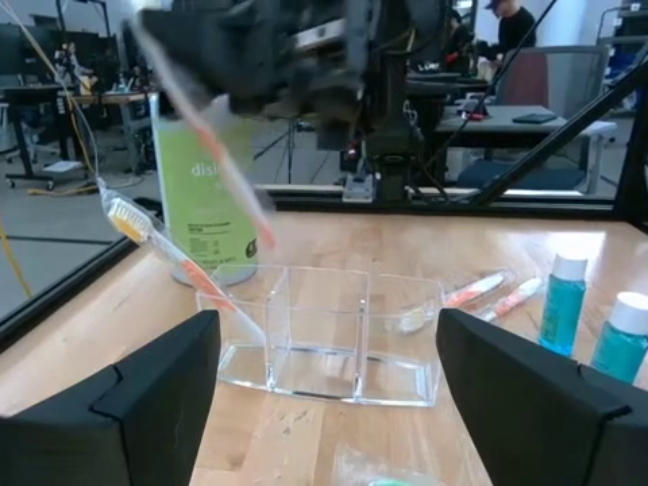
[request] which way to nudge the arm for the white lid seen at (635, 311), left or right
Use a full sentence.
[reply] For alignment with the white lid seen at (635, 311), the direction of travel is right.
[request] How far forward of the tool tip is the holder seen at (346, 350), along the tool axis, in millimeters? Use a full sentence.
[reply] Only counting the approach direction, the holder seen at (346, 350) is forward of the fingertip plane by 248 mm.
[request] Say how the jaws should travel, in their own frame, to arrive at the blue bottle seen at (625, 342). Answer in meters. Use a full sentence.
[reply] The gripper should go 0.21 m to the right, 0.10 m down and 0.14 m forward.
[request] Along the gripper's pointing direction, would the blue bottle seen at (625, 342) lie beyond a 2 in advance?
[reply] yes
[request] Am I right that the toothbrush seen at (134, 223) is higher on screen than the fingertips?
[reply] Yes.
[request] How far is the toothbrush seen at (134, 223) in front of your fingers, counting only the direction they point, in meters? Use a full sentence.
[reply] Counting only the direction the gripper points, the toothbrush seen at (134, 223) is ahead of the jaw tips by 0.18 m.
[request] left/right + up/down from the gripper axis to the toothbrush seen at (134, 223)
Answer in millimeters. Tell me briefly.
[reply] Shift 111 mm to the left and 28 mm down.
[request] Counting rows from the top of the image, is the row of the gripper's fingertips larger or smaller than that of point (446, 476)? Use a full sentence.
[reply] The row number is smaller for the gripper's fingertips.
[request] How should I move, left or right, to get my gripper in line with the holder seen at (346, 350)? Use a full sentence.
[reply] The side of the gripper that the holder seen at (346, 350) is on is the right.
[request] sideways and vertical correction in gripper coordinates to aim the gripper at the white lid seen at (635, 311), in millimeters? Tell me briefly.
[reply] Shift 204 mm to the right and 72 mm down.
